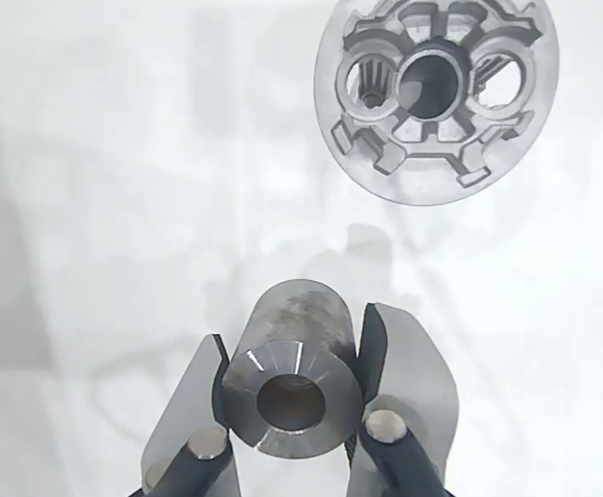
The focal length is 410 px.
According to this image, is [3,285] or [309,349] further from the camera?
[3,285]

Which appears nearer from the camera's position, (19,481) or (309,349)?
(309,349)

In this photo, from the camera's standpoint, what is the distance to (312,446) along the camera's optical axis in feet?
0.34

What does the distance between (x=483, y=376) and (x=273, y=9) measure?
17.0cm

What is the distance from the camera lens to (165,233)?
185mm

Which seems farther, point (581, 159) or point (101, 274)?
point (101, 274)

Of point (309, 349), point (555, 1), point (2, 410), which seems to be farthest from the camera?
point (2, 410)

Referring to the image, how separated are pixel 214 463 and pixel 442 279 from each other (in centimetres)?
12.2

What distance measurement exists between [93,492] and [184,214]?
187mm

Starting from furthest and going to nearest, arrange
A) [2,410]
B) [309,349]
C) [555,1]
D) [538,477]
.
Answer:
[2,410] → [538,477] → [555,1] → [309,349]

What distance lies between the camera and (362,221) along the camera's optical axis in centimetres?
17.0

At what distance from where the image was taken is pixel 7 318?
0.21m

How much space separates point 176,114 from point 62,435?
19.0 centimetres

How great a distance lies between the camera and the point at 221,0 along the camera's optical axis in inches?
6.29

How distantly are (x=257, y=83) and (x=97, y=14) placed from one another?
0.07 meters

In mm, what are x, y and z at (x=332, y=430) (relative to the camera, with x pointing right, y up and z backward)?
(8, -48, -101)

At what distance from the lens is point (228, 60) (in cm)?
16.4

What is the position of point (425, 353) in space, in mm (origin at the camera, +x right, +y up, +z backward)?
(30, -26, -96)

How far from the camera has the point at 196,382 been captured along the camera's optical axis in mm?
101

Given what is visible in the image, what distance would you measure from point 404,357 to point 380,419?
1.9 centimetres

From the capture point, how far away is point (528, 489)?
0.18m

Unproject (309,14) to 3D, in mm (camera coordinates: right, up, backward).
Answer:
(3, 82, -156)

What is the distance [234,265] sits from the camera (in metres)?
0.18
